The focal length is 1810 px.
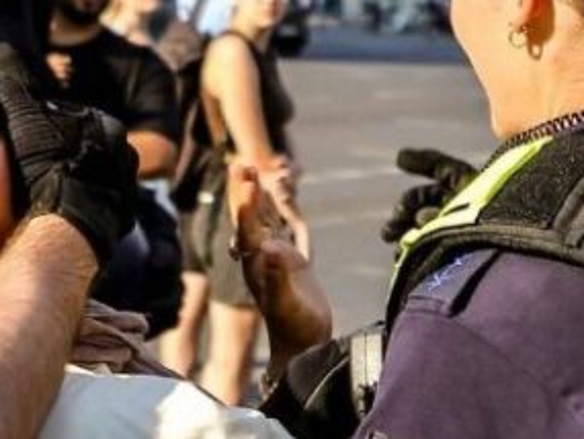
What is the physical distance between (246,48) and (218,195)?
527 millimetres

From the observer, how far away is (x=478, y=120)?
19.4 m

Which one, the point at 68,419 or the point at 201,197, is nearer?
the point at 68,419

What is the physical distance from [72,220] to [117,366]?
0.16m

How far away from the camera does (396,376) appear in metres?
1.66

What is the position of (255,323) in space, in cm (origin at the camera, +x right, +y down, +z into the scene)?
(-13, 36, 635)

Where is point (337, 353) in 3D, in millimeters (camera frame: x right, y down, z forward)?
(52, 156, 2094)

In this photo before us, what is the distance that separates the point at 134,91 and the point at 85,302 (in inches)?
157

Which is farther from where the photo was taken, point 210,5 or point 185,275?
point 210,5

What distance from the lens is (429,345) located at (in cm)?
164

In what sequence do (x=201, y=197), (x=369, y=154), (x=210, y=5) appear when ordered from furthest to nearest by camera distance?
(x=369, y=154)
(x=210, y=5)
(x=201, y=197)

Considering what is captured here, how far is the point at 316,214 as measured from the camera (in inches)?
467

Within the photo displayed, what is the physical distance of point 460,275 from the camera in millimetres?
1675

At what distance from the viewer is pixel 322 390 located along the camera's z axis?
2.05 meters

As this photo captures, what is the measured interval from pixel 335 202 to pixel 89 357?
1071 cm

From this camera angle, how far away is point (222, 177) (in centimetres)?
635

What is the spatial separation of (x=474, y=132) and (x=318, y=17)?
3871 cm

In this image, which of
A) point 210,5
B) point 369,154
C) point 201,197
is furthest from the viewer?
point 369,154

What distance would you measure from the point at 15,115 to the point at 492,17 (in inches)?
19.5

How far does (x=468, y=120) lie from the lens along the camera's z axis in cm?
1954

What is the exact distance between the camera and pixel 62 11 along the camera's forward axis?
581cm

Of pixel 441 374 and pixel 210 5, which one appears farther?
pixel 210 5

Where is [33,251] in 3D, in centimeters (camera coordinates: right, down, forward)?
(-25, 3, 173)
